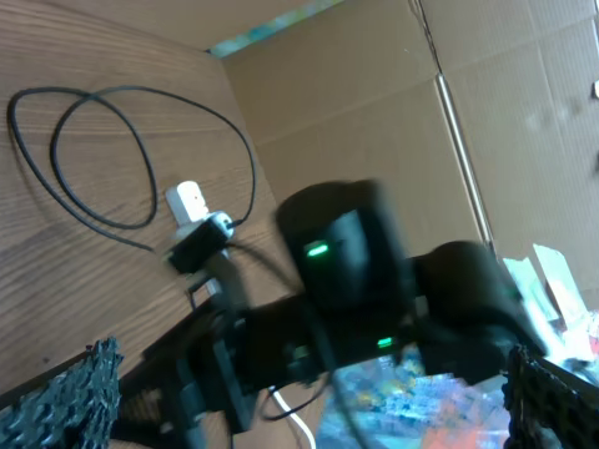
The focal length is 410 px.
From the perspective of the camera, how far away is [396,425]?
107.5 centimetres

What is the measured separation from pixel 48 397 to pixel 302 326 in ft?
0.614

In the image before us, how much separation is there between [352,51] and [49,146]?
2.085ft

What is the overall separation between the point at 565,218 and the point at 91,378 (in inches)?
38.15

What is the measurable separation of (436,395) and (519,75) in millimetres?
785

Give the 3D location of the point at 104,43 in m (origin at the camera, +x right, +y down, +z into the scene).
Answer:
(-0.268, -0.249, 0.564)

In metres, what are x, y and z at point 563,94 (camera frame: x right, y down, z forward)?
(0.526, -0.260, 0.780)

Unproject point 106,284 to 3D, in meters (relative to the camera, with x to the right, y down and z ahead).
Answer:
(-0.208, 0.066, 0.447)

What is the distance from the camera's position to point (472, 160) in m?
0.851

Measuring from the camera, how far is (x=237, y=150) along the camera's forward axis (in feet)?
2.834

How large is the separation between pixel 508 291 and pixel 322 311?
0.112m

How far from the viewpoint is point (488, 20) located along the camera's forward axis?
0.783m

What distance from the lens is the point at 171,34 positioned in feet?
2.354

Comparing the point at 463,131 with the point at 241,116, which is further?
the point at 241,116

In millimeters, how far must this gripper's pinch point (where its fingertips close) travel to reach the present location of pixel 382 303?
147

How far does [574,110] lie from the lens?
782mm

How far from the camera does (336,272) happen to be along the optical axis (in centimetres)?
22.2

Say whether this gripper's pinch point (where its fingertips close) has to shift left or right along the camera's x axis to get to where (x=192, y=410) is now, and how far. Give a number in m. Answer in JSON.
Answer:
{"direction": "left", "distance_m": 0.062}

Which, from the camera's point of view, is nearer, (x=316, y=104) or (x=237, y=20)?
(x=237, y=20)

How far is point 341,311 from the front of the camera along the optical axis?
23.9 centimetres

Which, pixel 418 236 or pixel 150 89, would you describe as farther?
pixel 418 236

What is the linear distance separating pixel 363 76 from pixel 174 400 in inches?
31.09

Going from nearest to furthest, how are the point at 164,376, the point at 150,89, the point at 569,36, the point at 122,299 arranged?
1. the point at 164,376
2. the point at 122,299
3. the point at 150,89
4. the point at 569,36

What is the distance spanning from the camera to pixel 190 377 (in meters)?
0.229

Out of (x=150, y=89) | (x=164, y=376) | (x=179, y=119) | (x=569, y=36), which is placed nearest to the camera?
(x=164, y=376)

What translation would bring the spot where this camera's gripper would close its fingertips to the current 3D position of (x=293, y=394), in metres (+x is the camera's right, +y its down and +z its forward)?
(-0.013, 0.287, 0.669)

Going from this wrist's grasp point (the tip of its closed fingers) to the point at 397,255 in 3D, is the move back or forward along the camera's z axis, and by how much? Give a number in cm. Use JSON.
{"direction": "forward", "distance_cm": 13.4}
